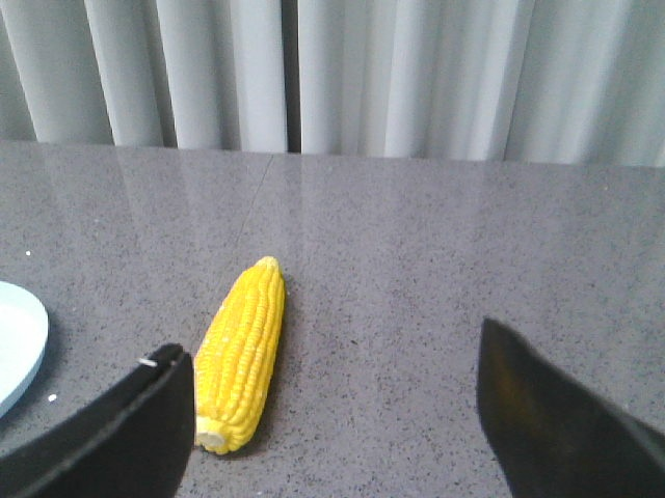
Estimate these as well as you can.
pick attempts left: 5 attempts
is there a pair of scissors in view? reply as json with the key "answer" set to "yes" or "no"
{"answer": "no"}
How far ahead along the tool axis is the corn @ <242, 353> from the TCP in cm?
Close to 18.3 centimetres.
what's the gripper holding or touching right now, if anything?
nothing, it looks empty
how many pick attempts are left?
there are 5 attempts left.
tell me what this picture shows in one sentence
a yellow corn cob lies on a dark speckled surface between two blurry dark gripper fingers, with part of a pale round plate-like thing on the left and pale vertical folds or ridges at the back.
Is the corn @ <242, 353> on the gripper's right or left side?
My answer: left.
